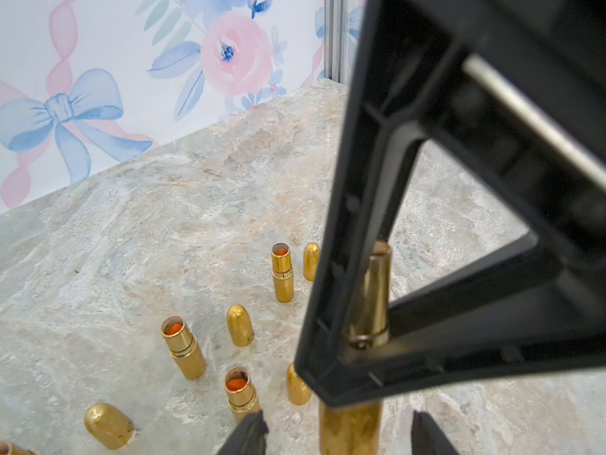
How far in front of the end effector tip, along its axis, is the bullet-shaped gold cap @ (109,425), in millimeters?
~79 mm

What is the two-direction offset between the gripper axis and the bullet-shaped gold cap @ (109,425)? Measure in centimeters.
15.1 cm left; 11.4 cm down

